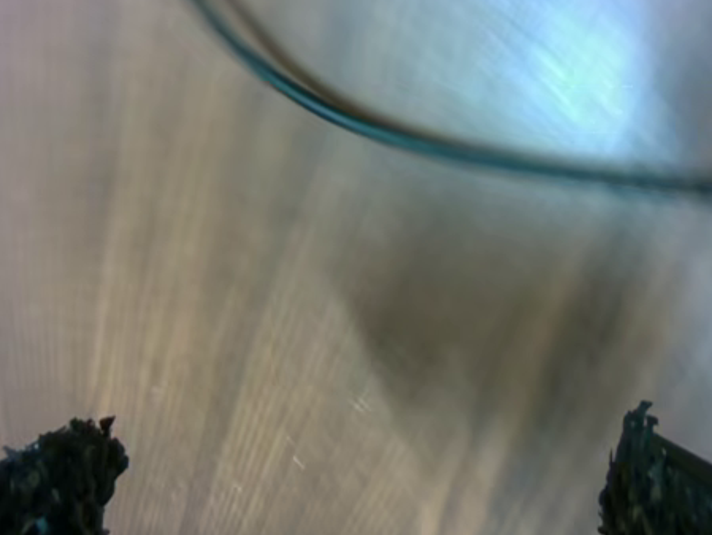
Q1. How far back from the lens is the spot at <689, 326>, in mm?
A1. About 122 millimetres

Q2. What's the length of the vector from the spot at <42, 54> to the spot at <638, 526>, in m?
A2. About 0.253 metres

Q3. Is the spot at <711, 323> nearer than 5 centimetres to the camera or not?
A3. Nope

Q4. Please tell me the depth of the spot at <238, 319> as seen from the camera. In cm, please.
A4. About 19.8 centimetres

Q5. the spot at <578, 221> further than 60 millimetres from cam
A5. Yep

